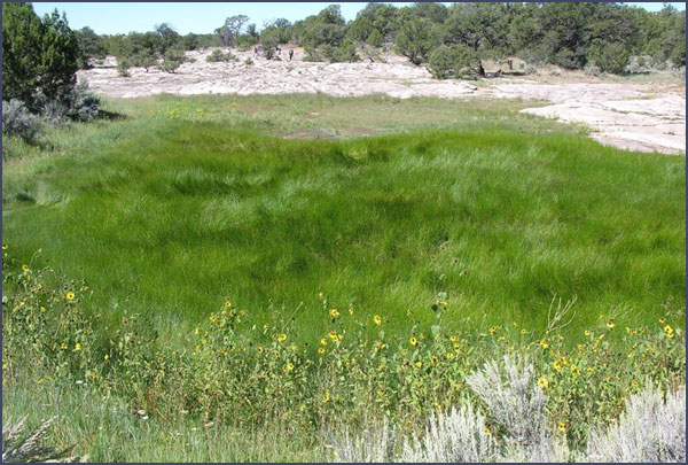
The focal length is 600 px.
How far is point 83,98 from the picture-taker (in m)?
13.8

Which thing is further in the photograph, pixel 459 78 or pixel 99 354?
pixel 459 78

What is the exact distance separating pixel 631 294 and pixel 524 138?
4.82m

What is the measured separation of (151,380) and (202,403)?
43 centimetres

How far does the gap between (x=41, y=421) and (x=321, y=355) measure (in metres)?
1.50

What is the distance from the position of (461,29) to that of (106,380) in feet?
150

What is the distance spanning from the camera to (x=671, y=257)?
4957mm

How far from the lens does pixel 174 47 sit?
4728cm

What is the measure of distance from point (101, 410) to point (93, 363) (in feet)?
2.11

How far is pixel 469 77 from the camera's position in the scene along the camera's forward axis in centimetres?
3384

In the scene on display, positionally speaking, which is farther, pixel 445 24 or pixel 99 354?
pixel 445 24

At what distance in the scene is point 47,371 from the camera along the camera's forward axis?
127 inches

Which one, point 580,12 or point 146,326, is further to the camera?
point 580,12

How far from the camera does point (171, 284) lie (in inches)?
175

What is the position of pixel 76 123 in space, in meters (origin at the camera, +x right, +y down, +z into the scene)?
(-5.54, -2.25, 12.40)

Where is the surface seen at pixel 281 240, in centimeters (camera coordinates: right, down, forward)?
(-55, 7, 532)

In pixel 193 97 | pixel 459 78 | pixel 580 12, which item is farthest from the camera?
pixel 580 12

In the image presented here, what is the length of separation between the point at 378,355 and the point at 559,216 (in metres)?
3.30

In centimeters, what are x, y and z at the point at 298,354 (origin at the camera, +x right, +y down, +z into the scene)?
(-24, 66, 323)

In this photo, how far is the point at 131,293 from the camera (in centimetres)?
431

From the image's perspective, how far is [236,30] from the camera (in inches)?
2356

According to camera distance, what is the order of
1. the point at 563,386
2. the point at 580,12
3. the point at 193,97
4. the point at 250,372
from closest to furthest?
1. the point at 563,386
2. the point at 250,372
3. the point at 193,97
4. the point at 580,12

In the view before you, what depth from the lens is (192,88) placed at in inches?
989
